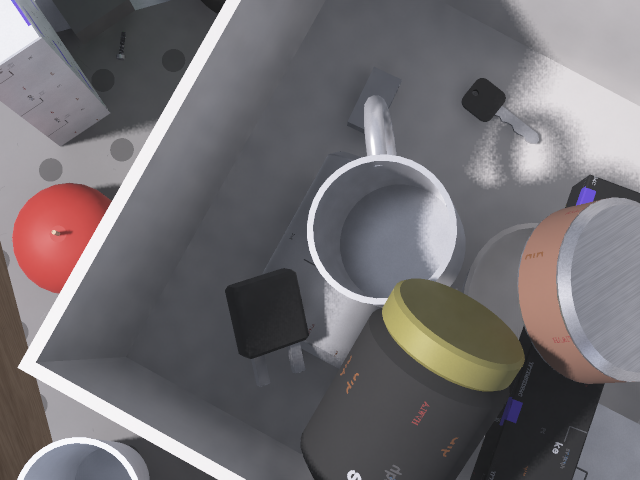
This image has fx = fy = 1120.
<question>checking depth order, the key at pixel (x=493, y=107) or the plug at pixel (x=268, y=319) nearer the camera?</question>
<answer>The plug.</answer>
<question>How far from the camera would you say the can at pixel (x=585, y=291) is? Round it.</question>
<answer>Approx. 49 cm.</answer>
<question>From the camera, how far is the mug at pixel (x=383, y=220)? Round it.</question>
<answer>Approx. 61 cm.</answer>
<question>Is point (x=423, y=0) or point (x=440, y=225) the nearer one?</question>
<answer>Point (x=440, y=225).</answer>
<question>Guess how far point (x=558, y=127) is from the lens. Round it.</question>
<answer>Approx. 70 cm.</answer>
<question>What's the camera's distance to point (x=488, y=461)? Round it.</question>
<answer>Approx. 55 cm.</answer>
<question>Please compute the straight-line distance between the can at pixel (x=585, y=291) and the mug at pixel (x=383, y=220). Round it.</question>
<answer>Approx. 14 cm.</answer>
